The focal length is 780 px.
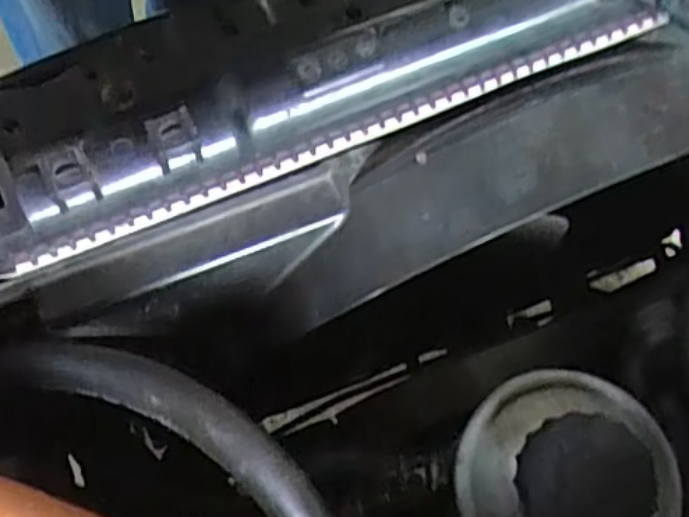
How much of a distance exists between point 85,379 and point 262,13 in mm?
256

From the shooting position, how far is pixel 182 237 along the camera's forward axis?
0.404 m

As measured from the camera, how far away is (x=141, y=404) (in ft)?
1.084

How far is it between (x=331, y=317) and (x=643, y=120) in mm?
196

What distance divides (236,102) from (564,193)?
173 millimetres

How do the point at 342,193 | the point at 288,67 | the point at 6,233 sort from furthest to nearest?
1. the point at 342,193
2. the point at 288,67
3. the point at 6,233

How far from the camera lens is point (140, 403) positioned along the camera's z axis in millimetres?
331

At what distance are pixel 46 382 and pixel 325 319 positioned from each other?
147 mm

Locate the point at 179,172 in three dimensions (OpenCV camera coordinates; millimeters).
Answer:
(-81, -42, 380)

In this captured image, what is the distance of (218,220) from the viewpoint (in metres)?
0.409

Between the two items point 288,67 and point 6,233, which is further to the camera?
point 288,67

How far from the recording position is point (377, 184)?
41.9 cm

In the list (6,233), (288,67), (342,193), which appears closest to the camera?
(6,233)

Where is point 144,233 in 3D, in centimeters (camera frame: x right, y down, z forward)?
(-10.3, -1.3, 39.5)

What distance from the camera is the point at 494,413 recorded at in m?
0.352

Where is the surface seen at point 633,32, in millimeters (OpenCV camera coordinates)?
(164, -128, 459)

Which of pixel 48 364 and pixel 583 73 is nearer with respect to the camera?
pixel 48 364

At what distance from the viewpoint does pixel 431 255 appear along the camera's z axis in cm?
40.4

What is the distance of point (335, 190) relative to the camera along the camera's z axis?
0.424 metres

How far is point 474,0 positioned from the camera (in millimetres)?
403

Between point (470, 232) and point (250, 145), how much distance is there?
0.120 metres

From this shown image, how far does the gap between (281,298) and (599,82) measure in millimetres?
208

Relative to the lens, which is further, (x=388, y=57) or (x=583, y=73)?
(x=583, y=73)
